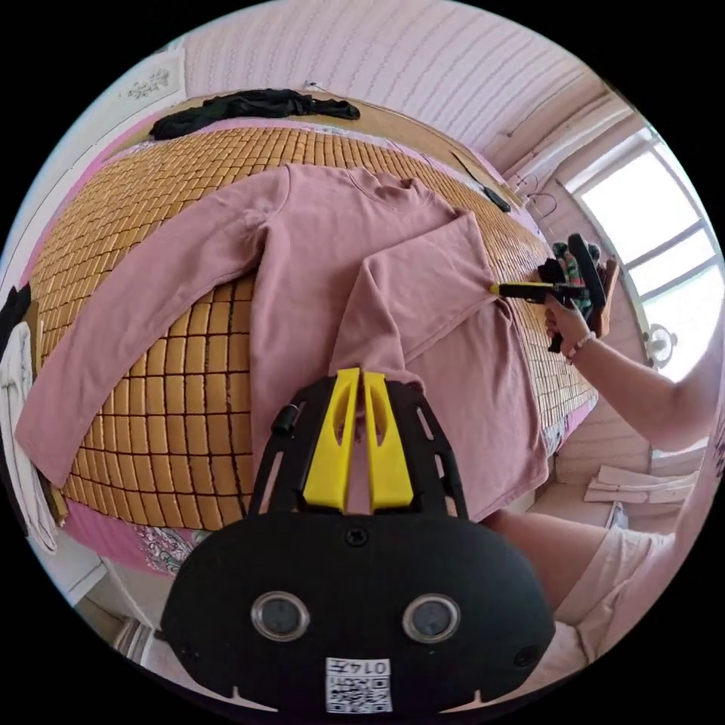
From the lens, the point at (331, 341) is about 21.8 centimetres away.
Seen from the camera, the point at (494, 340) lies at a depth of 32.9 centimetres.
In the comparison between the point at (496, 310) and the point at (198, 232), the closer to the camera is the point at (198, 232).
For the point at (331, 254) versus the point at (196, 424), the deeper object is the point at (331, 254).
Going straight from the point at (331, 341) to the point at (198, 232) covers 22.3 centimetres.
